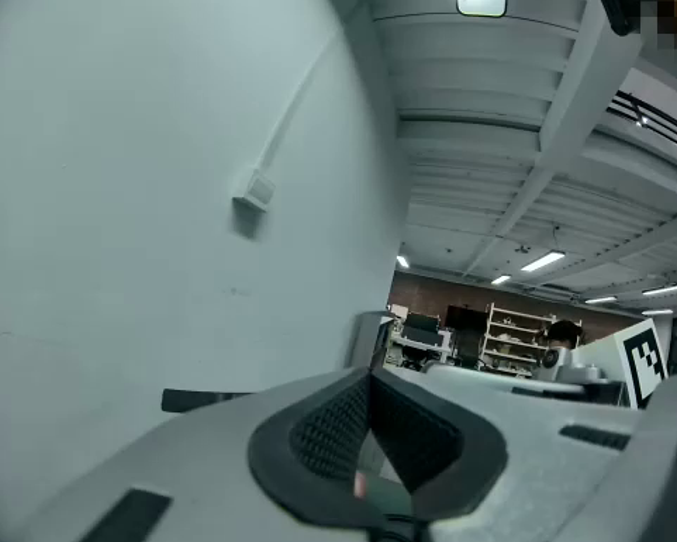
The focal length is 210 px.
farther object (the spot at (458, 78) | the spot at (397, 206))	spot at (397, 206)
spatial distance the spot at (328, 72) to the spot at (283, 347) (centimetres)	108.6
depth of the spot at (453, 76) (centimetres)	94.7
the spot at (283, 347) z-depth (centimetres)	79.3
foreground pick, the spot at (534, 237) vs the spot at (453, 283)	spot at (534, 237)
